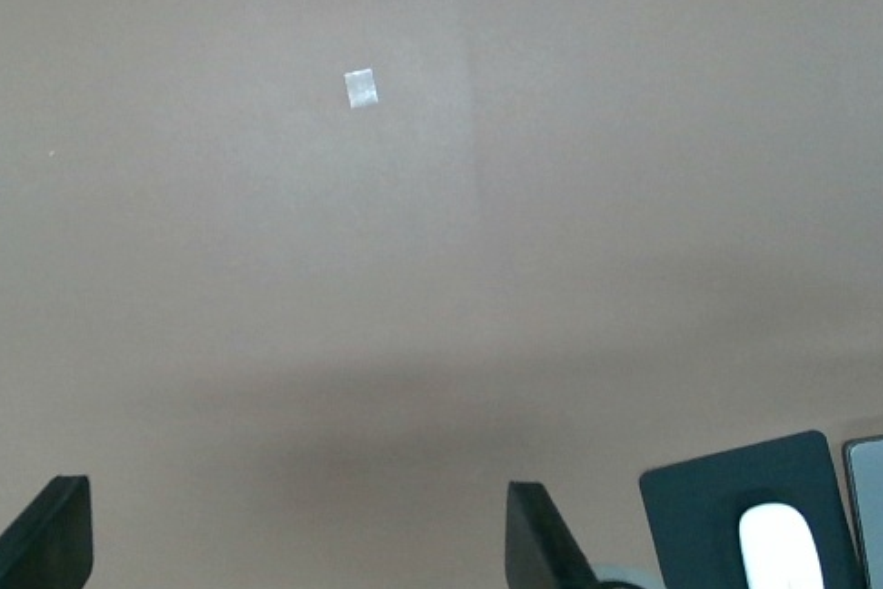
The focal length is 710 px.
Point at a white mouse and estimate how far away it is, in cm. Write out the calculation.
Location: (780, 562)
Edges: (746, 571), (817, 558)
Apparent span = sqrt((817 - 746)**2 + (571 - 558)**2) = 72 px
Physical span ~ 5.9 cm
Depth = focal length * physical span / apparent span = 710 * 5.9 / 72 = 58.2 cm
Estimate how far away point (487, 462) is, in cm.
61.0
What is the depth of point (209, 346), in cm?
61.9
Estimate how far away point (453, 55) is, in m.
0.60
